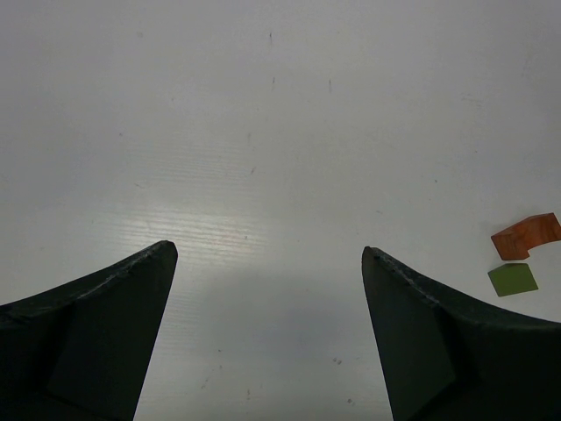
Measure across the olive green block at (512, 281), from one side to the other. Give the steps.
Physical size ≈ 3.2 cm
Edge pixels: (509, 263), (515, 293)
Apparent size = √((515 − 509)² + (293 − 263)²) = 31 px
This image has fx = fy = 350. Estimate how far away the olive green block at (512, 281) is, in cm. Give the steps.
Depth = focal length × physical size / apparent size = 350 × 3.2 / 31 = 36.1 cm
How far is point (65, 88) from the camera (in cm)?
35.3
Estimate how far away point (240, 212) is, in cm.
35.5
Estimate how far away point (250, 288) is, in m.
0.345
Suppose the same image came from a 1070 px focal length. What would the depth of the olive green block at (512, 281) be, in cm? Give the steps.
Depth = focal length × physical size / apparent size = 1070 × 3.2 / 31 = 110.5 cm
